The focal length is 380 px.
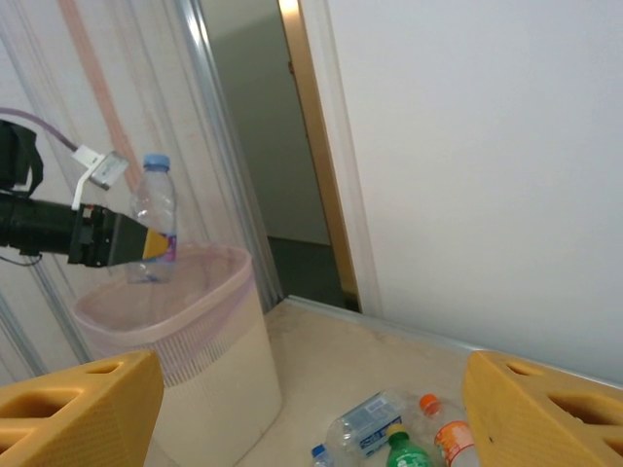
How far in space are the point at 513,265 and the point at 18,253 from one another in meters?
0.87

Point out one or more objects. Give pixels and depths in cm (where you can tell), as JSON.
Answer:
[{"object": "clear plastic bottle", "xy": [154, 208]}, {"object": "bin", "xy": [186, 332], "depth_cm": 51.0}]

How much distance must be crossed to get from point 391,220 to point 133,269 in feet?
1.80

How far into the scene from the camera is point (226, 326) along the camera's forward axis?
56.4 centimetres

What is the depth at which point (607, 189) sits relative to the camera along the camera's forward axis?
21.70 inches

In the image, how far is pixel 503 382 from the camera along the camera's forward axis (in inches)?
2.98

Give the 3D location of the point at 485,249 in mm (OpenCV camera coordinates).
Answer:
(331, 35, 718)

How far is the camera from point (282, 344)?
0.88m

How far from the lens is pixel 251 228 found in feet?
3.31

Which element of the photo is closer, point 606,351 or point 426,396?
point 426,396

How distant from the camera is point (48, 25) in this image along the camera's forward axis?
66.2 centimetres

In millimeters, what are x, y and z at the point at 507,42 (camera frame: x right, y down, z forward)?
(290, -276, 555)

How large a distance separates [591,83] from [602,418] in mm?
601

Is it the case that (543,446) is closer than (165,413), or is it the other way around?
(543,446)

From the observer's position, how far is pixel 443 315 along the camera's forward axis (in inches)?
33.56

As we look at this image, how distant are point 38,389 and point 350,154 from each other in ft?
2.62

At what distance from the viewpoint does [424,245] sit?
80.6 centimetres

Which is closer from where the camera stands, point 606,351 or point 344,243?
point 606,351
